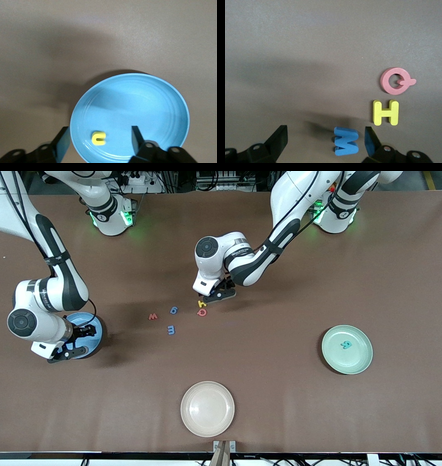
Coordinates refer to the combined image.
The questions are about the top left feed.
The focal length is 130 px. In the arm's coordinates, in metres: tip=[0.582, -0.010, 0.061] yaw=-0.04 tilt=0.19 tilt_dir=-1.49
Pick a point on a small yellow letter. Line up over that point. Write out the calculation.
Small yellow letter: at (98, 137)
Going straight down, the gripper lands at: (101, 106)
Error right in the image: about -0.007 m
Error up in the image: about -0.058 m
Image right, in the arm's axes = (cos(yaw), sin(yaw)) = (cos(-0.04), sin(-0.04)) = (0.999, -0.040)
Image up, in the arm's axes = (-sin(yaw), cos(yaw)) = (0.040, 0.999)
Move = error right * image right + error up * image up = -0.007 * (0.999, -0.040) + (-0.058) * (0.040, 0.999) = (-0.009, -0.058) m
New position = tip + move = (0.582, -0.010) + (-0.009, -0.058) = (0.573, -0.068) m
Length of the move = sqrt((-0.009)^2 + (-0.058)^2) = 0.059 m
Already lined up (within 0.02 m)? 0.059 >= 0.02, so no
